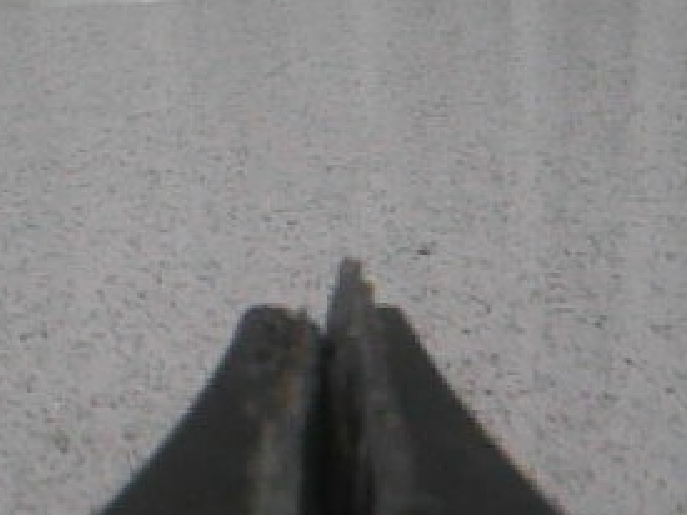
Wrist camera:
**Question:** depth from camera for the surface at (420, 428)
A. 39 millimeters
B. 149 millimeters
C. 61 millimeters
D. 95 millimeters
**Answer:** D.

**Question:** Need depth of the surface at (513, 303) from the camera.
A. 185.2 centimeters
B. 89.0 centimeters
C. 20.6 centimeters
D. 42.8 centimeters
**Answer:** D.

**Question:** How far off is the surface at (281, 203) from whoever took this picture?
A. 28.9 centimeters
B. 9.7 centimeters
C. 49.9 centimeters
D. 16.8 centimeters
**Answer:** C.

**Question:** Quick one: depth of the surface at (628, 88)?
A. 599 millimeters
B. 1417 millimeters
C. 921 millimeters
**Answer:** A.

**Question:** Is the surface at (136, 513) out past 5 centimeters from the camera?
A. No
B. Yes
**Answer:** B.

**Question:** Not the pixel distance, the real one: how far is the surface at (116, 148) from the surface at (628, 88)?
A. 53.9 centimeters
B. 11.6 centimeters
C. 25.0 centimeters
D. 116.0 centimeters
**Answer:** C.

